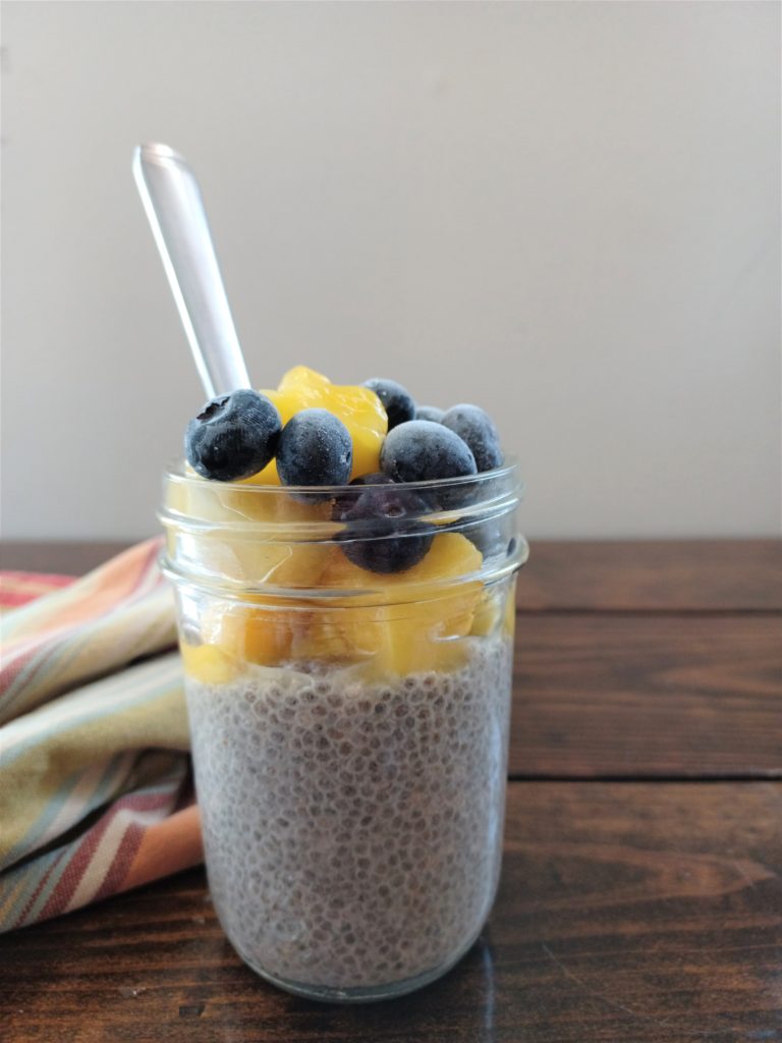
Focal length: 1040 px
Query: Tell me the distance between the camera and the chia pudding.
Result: 9.4 in
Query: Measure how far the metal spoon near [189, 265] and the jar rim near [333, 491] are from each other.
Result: 3.3 in
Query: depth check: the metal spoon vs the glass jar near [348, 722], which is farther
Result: the metal spoon
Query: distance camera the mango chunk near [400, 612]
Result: 9.2 in
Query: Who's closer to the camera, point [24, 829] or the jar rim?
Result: the jar rim
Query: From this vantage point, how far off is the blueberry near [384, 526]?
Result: 8.9 in
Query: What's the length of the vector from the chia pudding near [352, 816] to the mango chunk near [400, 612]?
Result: 1.9 in
